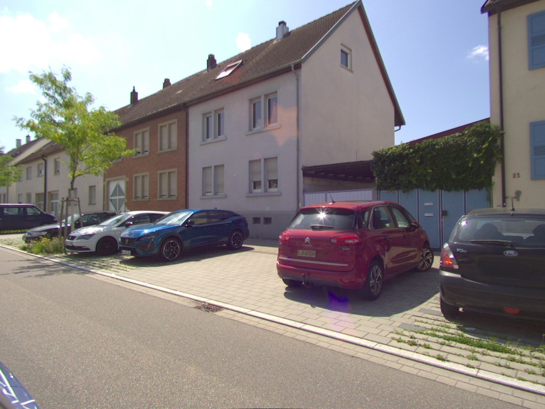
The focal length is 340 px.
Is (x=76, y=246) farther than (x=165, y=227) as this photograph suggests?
Yes

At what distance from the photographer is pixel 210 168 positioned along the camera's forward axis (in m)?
18.3

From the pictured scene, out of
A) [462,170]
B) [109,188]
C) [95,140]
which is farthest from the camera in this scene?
[109,188]

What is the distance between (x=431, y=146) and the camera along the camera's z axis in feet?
35.8

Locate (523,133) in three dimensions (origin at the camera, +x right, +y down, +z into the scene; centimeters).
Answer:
(691, -191, 940)

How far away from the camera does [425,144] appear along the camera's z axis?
11.0 meters

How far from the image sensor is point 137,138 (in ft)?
76.9

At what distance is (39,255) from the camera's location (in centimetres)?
1182

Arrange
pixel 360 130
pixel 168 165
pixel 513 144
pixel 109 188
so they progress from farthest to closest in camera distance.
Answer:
pixel 109 188 → pixel 168 165 → pixel 360 130 → pixel 513 144

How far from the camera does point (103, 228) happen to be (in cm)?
1140

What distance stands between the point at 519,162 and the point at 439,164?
2079 millimetres

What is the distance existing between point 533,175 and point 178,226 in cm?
1001

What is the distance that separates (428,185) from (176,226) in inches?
315

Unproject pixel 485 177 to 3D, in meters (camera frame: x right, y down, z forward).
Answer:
(6.22, -0.76, 9.95)

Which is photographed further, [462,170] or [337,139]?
[337,139]

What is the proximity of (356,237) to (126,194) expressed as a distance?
868 inches

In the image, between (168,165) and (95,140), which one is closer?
(95,140)

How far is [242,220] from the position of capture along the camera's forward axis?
12426mm

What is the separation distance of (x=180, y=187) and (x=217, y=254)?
9742 millimetres

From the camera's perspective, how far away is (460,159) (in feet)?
34.0

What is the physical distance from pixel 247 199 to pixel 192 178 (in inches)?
177

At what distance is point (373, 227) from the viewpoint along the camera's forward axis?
5734 mm

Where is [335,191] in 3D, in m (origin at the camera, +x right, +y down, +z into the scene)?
(2.96, -0.62, 15.93)
